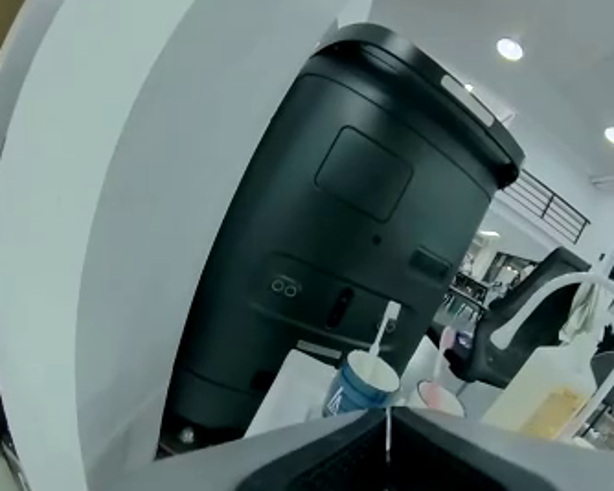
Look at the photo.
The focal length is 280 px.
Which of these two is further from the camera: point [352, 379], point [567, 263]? point [567, 263]
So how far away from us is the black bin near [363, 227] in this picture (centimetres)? 50.4
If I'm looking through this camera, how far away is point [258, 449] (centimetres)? 7.0
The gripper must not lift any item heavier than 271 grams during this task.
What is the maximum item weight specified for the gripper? The maximum item weight specified is 271 grams.
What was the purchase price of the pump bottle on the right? The price of the pump bottle cannot be determined from the photo.
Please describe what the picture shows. The tilted view shows a large black object with a smooth casing beside a pale curved surface, with cups holding toothbrushes and a pump bottle in front of it and a bright indoor space behind.
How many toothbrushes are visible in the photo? Two toothbrushes
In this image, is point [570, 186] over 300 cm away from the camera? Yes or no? yes
